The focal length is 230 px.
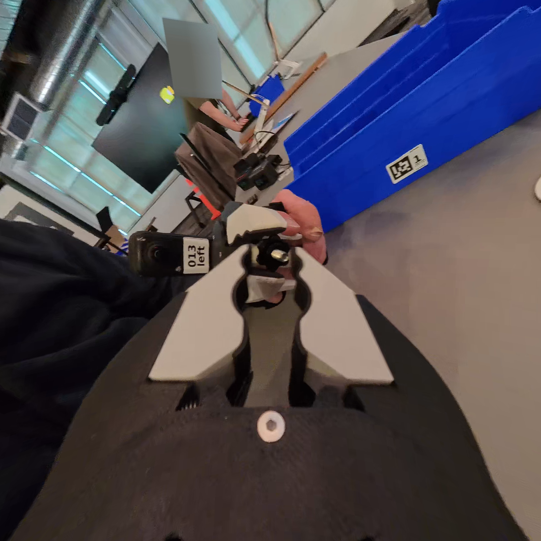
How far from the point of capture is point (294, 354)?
8.1cm

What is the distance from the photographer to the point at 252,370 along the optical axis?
288 millimetres

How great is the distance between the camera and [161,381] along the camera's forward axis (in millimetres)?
62

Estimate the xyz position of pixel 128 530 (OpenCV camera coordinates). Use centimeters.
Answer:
(-2.3, 4.2, 3.7)

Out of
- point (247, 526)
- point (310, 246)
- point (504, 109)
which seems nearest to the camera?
point (247, 526)

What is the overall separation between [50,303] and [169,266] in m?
0.198

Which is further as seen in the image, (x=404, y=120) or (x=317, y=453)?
(x=404, y=120)

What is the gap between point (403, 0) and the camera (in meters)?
3.419

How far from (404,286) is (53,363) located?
1.265 feet

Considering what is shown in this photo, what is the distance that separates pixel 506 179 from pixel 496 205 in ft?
0.108

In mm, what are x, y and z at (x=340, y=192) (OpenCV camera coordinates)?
(93, -103, 301)

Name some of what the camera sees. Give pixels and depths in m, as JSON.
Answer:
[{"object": "blue bin", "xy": [410, 117], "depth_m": 0.236}, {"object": "silver threaded bolt", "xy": [273, 255], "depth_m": 0.140}, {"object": "grey table", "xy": [439, 278], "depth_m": 0.203}]

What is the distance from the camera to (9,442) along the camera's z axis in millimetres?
206

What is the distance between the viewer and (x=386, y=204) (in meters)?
0.304

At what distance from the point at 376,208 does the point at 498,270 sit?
0.535 ft

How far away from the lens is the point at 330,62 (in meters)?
1.260

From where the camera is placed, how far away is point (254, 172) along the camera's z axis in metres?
0.704

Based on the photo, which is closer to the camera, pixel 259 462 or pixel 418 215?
pixel 259 462
